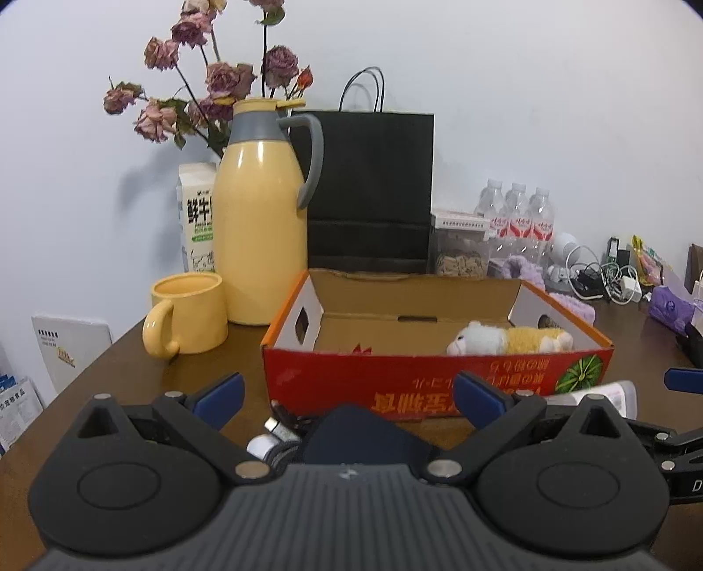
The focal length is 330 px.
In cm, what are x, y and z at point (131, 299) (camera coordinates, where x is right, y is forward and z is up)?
(-56.9, 71.6, -1.5)

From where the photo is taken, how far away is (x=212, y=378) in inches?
12.44

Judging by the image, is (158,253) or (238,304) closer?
(238,304)

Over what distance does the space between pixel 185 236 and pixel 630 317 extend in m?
0.86

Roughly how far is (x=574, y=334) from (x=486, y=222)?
262mm

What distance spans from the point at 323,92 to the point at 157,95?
1.287 feet

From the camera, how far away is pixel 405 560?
0.04m

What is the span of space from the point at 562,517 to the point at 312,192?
0.41 metres

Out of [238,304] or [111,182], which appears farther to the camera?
[111,182]

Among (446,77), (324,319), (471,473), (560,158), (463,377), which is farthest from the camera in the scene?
(560,158)

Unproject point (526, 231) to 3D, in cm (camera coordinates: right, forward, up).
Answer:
(37.6, 62.2, 13.3)

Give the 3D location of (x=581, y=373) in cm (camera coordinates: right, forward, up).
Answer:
(21.6, 24.4, -7.5)

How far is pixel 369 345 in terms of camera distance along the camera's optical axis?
40.1cm

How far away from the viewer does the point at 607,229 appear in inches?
26.22

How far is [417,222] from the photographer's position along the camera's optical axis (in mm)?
551

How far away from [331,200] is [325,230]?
5.4 centimetres

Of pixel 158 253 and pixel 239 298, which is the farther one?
pixel 158 253

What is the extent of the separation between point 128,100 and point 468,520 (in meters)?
0.69

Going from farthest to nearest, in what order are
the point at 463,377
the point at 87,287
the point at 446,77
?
the point at 87,287 → the point at 446,77 → the point at 463,377

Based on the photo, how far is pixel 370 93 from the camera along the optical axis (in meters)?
0.58

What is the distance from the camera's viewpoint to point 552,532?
0.04m

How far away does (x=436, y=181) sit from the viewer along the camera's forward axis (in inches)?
25.25

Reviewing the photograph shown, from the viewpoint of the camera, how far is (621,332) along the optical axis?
1.406ft
